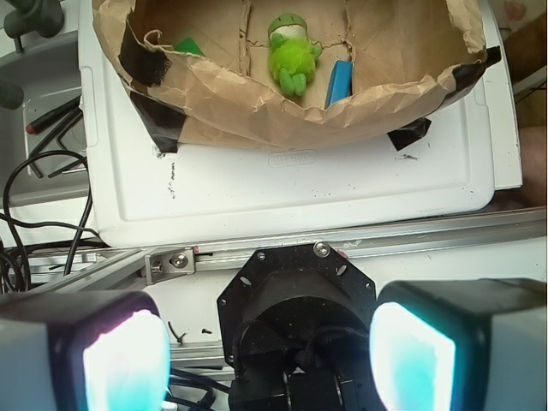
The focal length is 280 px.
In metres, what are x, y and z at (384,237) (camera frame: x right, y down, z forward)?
(0.132, 0.031, 0.300)

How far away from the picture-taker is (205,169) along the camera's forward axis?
0.975 ft

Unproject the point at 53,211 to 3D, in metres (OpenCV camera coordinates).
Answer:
(-0.233, 0.003, 0.304)

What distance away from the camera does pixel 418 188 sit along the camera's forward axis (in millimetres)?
304

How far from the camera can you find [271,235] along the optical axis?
29.5cm

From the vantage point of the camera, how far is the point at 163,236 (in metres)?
0.292

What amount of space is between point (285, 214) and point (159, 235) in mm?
133

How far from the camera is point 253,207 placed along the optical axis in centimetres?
29.7

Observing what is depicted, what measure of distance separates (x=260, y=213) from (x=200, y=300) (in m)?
0.111

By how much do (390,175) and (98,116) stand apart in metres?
0.320

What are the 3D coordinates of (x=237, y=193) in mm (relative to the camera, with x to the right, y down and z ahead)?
(-24, -17, 297)

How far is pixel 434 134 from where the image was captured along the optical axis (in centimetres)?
30.4

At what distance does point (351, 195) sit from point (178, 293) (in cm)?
21.1

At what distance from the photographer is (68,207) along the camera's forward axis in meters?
0.305

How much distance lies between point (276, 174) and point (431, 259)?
0.194 m

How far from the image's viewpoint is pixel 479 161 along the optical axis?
0.303 meters

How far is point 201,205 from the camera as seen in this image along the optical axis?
29.4cm

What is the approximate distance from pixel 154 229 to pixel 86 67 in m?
0.196
